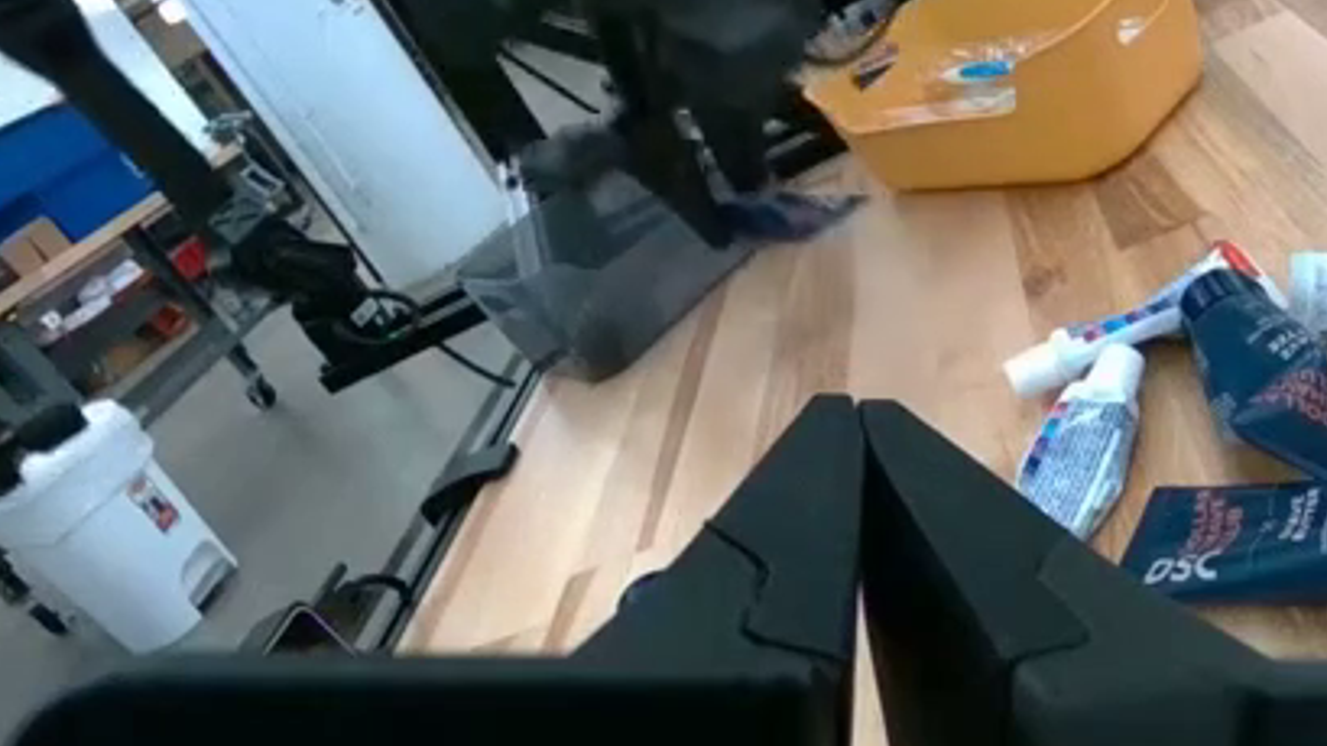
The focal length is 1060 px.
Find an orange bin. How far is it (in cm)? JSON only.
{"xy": [1026, 76], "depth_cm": 49.9}
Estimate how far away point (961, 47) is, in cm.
68.9
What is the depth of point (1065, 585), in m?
0.066
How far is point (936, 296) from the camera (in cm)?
51.6
